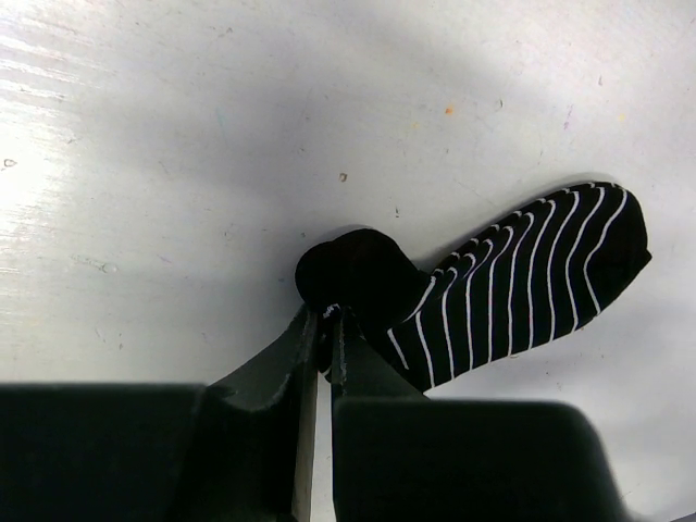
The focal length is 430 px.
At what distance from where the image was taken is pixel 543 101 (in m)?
0.159

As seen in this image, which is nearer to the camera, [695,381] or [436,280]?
[436,280]

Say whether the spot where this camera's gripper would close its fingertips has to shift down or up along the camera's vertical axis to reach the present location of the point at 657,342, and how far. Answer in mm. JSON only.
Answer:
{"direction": "down", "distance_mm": 34}

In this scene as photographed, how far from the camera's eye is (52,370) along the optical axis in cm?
12.7

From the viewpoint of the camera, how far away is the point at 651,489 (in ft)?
1.338

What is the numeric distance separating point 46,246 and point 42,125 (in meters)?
0.031

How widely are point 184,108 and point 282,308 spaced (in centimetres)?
7.2

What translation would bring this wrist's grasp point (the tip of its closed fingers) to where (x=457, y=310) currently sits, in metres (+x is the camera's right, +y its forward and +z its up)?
(0.052, 0.029, -0.002)

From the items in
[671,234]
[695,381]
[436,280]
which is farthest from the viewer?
[695,381]

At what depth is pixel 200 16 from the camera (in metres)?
0.105

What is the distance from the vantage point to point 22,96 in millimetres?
98

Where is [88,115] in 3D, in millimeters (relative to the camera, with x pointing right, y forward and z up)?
(-64, 104, 37)

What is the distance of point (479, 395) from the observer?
0.729 ft

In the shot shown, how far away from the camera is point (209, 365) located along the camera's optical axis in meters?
0.148

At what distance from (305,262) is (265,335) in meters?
0.031

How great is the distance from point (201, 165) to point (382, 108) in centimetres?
5.8

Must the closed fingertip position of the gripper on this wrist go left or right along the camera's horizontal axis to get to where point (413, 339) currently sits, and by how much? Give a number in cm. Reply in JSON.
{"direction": "right", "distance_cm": 3.4}

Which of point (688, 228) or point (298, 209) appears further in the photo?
point (688, 228)

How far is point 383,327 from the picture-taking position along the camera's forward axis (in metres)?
0.166

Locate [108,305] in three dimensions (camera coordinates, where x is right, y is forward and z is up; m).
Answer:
(-0.071, 0.125, -0.012)

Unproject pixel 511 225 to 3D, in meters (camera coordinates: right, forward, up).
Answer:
(0.068, 0.174, 0.016)

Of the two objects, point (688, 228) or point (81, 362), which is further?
point (688, 228)

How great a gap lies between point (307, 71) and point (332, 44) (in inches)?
0.41

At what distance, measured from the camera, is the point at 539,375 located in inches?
9.40

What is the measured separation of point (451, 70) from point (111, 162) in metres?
0.107

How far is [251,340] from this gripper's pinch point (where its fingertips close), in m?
0.029

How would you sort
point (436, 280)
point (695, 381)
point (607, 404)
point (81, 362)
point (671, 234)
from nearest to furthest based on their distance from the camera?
point (81, 362)
point (436, 280)
point (671, 234)
point (607, 404)
point (695, 381)
